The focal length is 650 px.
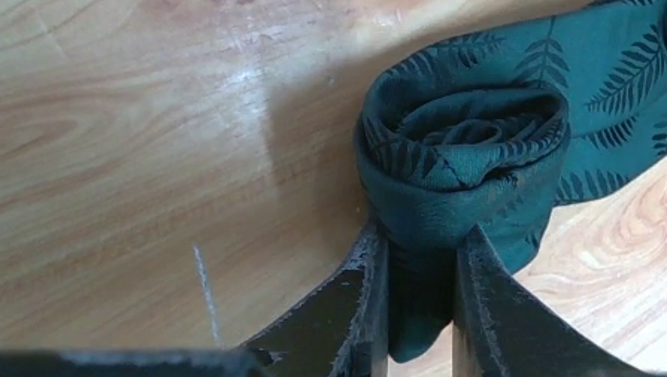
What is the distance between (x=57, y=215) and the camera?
0.13 metres

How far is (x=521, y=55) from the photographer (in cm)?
15.3

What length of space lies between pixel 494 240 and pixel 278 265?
0.159ft

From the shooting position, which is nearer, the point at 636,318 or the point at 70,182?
the point at 70,182

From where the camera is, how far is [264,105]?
138 millimetres

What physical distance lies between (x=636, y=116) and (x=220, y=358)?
16.9 cm

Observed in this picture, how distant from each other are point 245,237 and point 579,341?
8.2cm

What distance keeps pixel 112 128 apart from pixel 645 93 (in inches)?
5.45

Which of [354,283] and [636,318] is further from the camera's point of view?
[636,318]

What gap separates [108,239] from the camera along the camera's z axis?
131mm

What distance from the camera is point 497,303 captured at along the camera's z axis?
0.09 m

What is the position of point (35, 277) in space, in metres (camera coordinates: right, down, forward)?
(-0.054, 0.016, 0.128)

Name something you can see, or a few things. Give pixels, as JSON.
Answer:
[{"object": "small roll", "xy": [467, 143]}]

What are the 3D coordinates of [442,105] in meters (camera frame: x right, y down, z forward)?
(0.024, -0.019, 0.141)

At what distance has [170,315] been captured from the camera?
14.1cm

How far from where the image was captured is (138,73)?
126mm

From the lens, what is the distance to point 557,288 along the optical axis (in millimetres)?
192

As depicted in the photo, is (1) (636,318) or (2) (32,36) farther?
(1) (636,318)
